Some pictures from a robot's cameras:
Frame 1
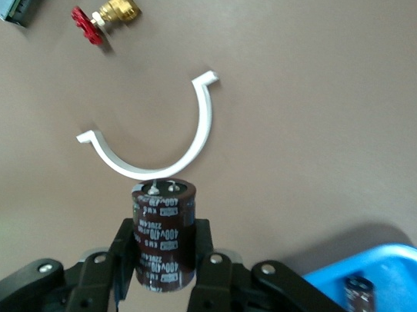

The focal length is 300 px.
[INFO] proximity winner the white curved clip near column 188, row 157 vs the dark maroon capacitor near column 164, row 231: The dark maroon capacitor.
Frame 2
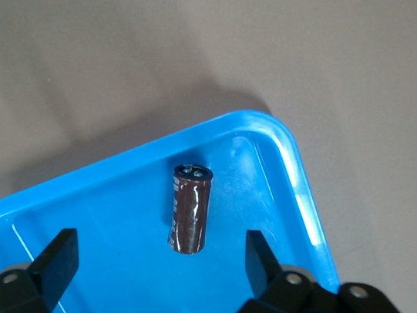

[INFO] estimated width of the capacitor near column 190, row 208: 24 millimetres.
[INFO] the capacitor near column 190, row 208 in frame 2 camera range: 212 millimetres.
